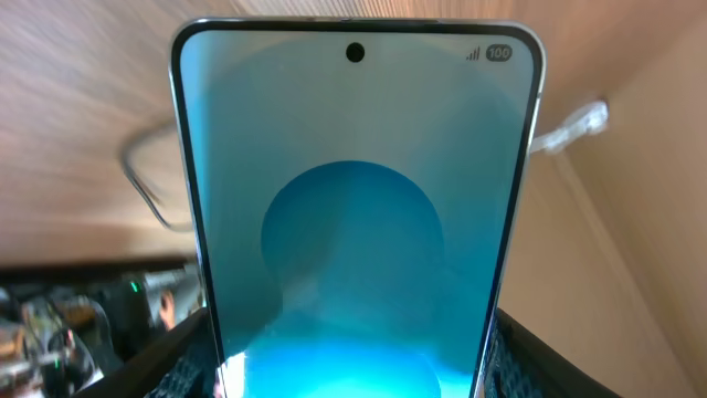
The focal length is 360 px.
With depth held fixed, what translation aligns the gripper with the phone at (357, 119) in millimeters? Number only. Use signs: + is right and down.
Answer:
[+2, -55]
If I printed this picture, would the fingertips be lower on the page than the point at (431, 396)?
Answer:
no
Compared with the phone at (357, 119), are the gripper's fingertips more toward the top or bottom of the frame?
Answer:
bottom
